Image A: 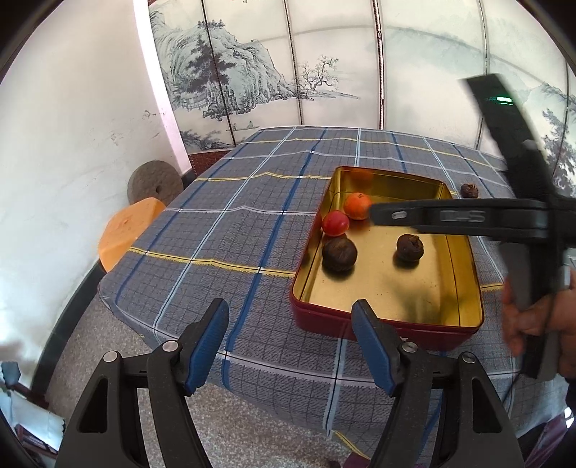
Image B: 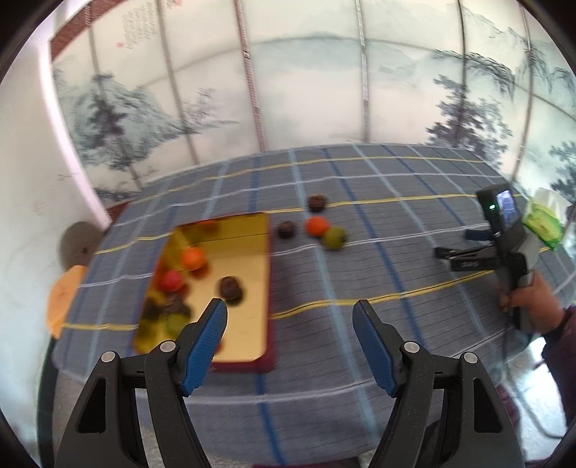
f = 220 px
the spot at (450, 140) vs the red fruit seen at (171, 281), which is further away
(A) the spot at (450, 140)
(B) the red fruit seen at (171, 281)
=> A
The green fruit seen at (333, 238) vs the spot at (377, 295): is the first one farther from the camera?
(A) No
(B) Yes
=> B
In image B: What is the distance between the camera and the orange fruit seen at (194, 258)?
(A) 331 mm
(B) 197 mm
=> A
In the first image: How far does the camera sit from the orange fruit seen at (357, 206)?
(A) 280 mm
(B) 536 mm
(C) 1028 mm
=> A
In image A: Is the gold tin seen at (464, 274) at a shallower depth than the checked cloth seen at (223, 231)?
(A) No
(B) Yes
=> B
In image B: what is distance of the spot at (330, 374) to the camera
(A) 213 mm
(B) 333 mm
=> A
